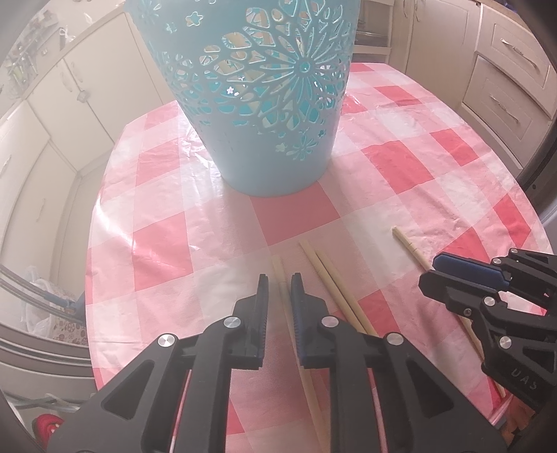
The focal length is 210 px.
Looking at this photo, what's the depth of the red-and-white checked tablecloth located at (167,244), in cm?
15.1
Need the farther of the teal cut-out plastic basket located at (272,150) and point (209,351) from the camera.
teal cut-out plastic basket located at (272,150)
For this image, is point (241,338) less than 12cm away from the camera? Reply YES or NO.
YES
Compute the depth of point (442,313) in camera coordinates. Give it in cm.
10.3
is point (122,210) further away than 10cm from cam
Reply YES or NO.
YES
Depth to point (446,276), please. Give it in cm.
9.0
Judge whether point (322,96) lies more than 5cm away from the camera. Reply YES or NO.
YES
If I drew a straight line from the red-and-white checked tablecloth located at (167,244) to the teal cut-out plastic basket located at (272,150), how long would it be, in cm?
10.6
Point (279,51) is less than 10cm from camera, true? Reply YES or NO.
YES
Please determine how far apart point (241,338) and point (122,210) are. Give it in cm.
18.0
